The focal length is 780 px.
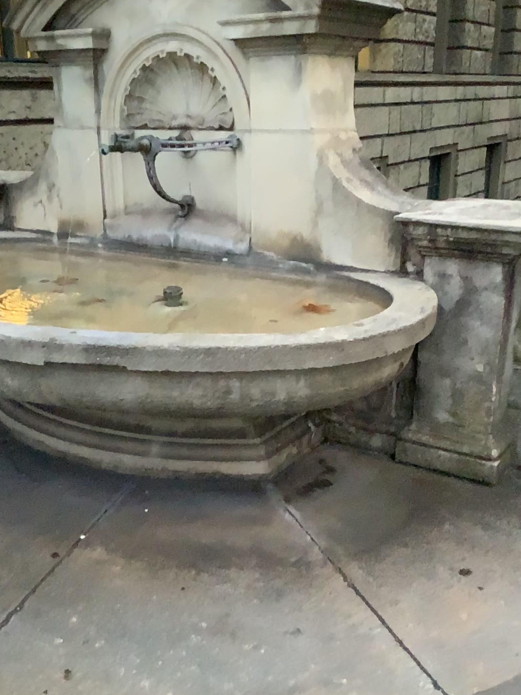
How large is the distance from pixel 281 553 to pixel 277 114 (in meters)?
1.84

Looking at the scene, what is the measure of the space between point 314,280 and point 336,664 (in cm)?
176

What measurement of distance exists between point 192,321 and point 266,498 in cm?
76

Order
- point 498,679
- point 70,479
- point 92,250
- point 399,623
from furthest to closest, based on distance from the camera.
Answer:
point 92,250
point 70,479
point 399,623
point 498,679

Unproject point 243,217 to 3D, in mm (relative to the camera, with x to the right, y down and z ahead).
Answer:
(-77, -600, 3636)

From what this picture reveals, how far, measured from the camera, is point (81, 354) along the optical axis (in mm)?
2495

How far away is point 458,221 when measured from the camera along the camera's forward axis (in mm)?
2971

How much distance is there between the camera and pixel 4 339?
257 cm

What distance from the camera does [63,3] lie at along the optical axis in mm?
3718

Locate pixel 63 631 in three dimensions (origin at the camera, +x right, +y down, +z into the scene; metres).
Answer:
(-0.59, 0.84, 2.29)

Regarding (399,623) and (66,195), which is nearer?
(399,623)

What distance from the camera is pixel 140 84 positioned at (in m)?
3.85

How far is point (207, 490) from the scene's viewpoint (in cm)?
312

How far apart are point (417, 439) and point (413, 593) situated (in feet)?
3.10

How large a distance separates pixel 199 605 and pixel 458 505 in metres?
1.16

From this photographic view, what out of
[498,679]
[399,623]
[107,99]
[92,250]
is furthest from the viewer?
[92,250]

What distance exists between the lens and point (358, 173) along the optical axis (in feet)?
11.0

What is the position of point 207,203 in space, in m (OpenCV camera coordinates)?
(-0.26, -0.70, 3.81)

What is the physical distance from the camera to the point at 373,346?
2.60 meters

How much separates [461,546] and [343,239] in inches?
53.0

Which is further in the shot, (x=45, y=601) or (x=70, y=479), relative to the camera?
(x=70, y=479)

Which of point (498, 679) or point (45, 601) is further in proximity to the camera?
point (45, 601)

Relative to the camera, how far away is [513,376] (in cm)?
329
